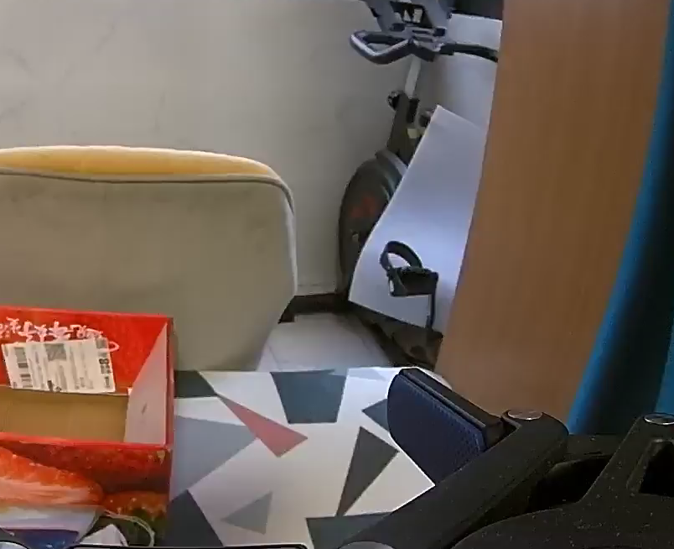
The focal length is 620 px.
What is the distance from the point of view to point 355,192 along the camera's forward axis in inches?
76.38

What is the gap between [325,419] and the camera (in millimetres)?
787

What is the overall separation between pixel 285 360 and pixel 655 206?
138.6 centimetres

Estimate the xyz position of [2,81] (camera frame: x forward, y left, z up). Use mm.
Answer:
(1596, 972, 574)

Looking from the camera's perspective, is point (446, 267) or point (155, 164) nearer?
point (155, 164)

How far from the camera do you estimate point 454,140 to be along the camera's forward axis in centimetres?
154.4

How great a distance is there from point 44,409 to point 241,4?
1.473 metres

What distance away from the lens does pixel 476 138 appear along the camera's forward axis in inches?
60.21

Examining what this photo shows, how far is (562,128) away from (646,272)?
0.709ft

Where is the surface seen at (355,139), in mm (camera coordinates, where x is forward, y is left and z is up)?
(2085, -68, 449)

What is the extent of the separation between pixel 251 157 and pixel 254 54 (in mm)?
332

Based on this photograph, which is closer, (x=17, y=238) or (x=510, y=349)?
(x=17, y=238)

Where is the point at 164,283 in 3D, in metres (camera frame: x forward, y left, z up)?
(0.724, 0.204, -0.011)

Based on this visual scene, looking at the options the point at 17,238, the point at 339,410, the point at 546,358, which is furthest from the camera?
the point at 339,410

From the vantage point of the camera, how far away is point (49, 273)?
67.4 cm

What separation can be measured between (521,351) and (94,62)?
4.916 ft

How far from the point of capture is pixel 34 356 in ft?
2.227

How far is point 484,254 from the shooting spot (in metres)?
0.844

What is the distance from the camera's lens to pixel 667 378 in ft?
1.717

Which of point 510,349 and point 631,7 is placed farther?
point 510,349

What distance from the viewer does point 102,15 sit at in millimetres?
1630

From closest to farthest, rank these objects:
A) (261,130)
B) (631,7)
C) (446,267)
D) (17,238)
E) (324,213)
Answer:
(631,7), (17,238), (446,267), (261,130), (324,213)

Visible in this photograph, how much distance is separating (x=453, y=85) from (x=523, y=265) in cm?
117.7
